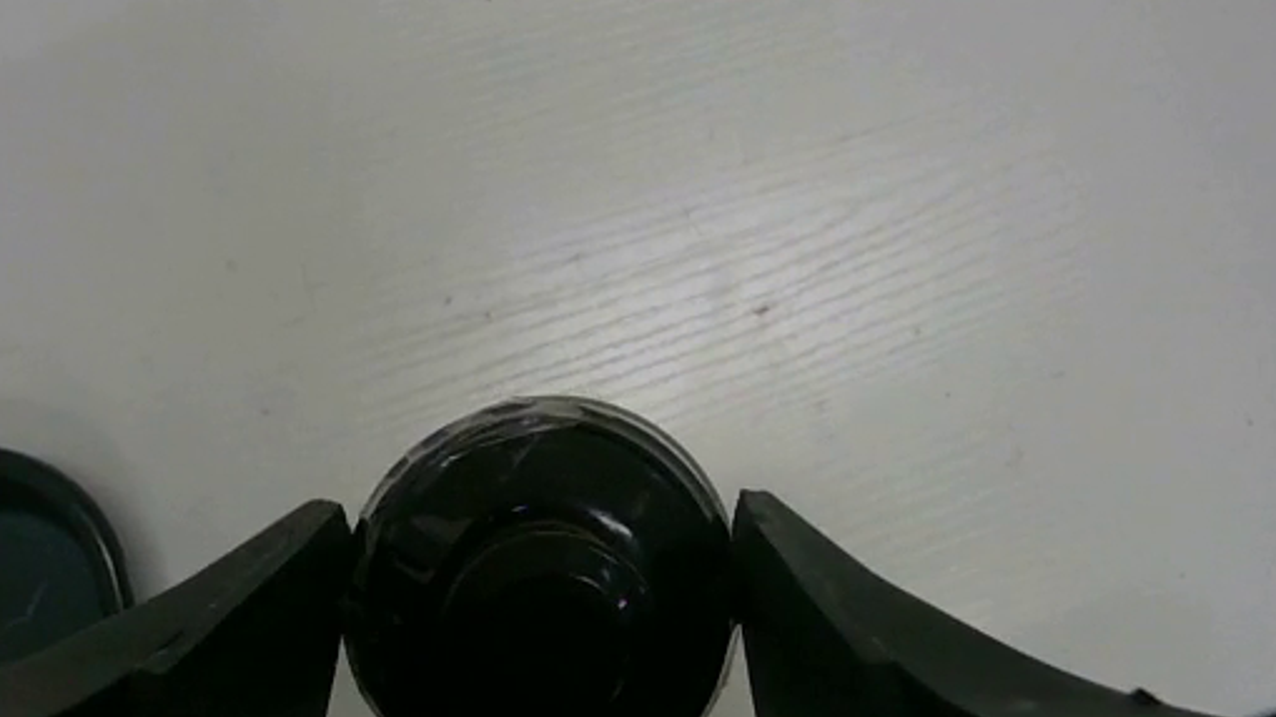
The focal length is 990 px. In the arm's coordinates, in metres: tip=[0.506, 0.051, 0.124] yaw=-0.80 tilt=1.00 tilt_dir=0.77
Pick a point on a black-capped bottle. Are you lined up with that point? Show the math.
Black-capped bottle: at (540, 648)
Going straight down, the gripper lands at: (540, 520)
Error right in the image ≈ 0.001 m
Error up in the image ≈ -0.016 m
Image right, in the arm's axes = (cos(yaw), sin(yaw)) = (cos(-0.80), sin(-0.80)) = (0.697, -0.717)
Image up, in the arm's axes = (-sin(yaw), cos(yaw)) = (0.717, 0.697)
Move = error right · image right + error up · image up = 0.001 · (0.697, -0.717) + (-0.016) · (0.717, 0.697) = (-0.011, -0.012) m
Target = tip + move = (0.506, 0.051) + (-0.011, -0.012) = (0.495, 0.039) m
Length of the move = √((-0.011)² + (-0.012)²) = 0.016 m
Lined up (within 0.02 m)? 0.016 < 0.02, so yes
